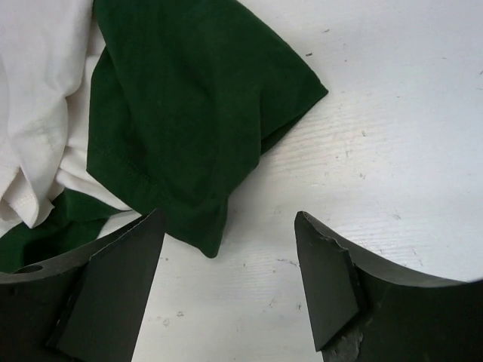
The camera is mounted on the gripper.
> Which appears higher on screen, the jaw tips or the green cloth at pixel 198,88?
The green cloth at pixel 198,88
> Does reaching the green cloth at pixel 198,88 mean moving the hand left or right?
Left
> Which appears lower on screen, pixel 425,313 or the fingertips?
Pixel 425,313
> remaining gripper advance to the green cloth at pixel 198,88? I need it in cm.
About 10.8 centimetres
